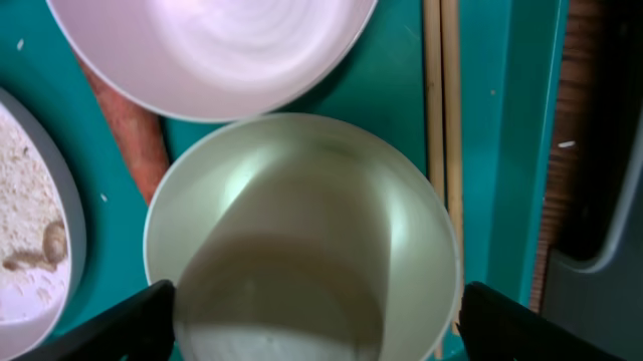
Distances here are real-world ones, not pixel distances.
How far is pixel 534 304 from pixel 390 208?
0.368ft

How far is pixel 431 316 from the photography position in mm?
121

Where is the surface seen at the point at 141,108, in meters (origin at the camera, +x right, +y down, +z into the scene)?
(-0.081, -0.032, 0.148)

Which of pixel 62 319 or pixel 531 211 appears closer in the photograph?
pixel 531 211

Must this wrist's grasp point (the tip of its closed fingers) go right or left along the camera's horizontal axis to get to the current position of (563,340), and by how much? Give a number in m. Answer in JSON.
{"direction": "right", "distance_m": 0.046}

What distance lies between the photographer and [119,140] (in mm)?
152

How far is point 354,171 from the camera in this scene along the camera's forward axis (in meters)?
0.114

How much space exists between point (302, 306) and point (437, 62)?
0.387 feet

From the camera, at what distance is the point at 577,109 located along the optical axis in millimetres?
144

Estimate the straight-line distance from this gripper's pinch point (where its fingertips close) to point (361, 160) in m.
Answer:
0.047

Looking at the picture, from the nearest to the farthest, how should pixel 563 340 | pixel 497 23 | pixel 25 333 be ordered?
pixel 563 340, pixel 497 23, pixel 25 333

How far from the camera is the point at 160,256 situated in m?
0.130

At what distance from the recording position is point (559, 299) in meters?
0.150

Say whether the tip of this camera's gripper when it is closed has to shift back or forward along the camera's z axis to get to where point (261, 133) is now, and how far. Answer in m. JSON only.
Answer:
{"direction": "forward", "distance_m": 0.020}

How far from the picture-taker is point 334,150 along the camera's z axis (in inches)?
4.46

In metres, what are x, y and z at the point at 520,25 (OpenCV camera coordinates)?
(0.084, -0.064, 0.134)

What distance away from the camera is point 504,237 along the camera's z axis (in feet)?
0.493

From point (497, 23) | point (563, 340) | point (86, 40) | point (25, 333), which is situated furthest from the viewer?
point (25, 333)

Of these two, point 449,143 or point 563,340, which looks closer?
point 563,340

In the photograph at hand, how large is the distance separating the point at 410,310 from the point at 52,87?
206 mm

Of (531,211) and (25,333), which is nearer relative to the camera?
(531,211)

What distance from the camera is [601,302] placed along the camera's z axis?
0.126m

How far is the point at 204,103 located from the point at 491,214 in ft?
0.450

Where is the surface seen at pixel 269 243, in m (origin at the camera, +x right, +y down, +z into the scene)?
(-0.012, 0.016, 0.083)

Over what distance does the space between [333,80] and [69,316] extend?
0.704ft

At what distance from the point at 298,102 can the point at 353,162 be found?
5.6cm

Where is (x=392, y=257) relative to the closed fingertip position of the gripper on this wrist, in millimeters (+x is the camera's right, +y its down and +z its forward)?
(28, -6, 27)
